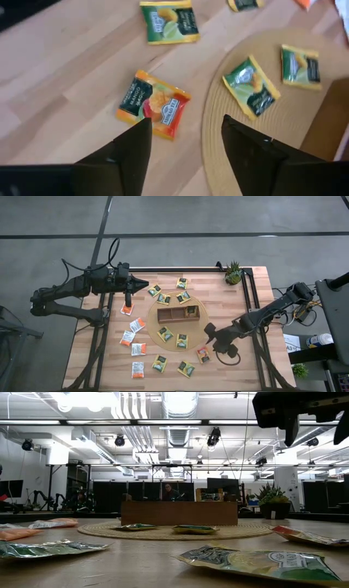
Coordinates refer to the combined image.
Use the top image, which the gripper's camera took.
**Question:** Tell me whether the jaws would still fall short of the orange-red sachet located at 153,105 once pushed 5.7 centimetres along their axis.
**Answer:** yes

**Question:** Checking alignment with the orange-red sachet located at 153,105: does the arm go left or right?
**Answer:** left

